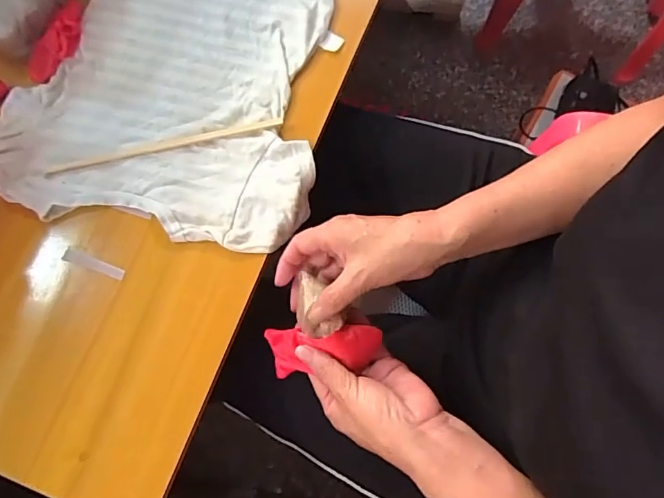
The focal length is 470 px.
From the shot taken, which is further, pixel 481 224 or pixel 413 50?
pixel 413 50

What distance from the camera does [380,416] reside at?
0.35m

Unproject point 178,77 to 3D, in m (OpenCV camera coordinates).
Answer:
(-0.153, -0.171, 0.467)

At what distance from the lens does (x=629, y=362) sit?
0.22m

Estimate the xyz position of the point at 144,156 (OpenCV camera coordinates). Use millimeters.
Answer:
(-177, -87, 444)

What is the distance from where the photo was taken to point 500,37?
1048 millimetres

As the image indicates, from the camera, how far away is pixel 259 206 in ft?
1.42

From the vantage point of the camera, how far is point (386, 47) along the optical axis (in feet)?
3.41

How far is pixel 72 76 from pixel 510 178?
0.43 metres

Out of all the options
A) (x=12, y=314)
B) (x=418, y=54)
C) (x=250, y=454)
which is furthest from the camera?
(x=418, y=54)

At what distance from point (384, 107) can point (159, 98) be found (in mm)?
625

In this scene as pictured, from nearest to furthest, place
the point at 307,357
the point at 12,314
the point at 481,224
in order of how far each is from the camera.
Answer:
the point at 481,224, the point at 307,357, the point at 12,314

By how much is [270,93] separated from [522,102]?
2.453 feet

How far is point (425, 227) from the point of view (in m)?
0.35

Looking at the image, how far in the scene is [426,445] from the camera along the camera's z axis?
13.21 inches

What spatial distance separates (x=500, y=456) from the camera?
33.9cm

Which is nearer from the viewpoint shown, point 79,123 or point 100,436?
point 100,436

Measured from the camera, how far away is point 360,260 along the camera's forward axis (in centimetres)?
35.3

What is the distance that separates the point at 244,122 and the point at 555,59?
2.888 feet

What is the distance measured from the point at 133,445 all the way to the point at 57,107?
0.33 m

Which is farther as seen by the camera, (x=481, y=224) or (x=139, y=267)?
(x=139, y=267)

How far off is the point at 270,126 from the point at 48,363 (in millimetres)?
292

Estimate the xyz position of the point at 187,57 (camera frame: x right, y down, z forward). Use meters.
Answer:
(-0.146, -0.193, 0.474)
